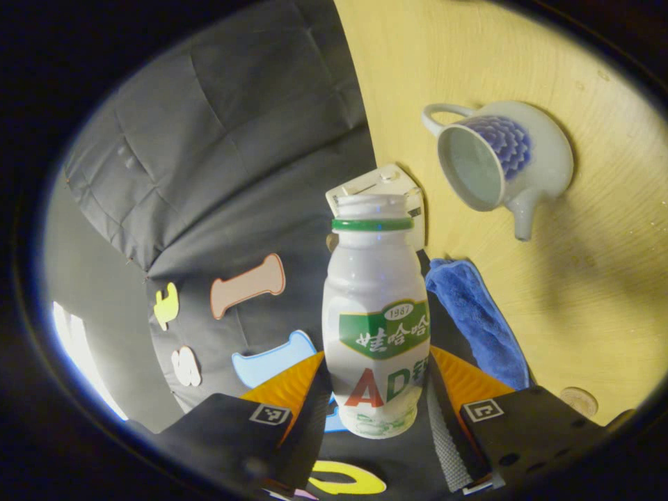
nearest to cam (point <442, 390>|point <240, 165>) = point <442, 390>
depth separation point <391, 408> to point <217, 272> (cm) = 65.1
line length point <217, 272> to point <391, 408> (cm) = 80.2
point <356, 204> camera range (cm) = 9.2
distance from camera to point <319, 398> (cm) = 8.7
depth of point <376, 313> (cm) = 8.4
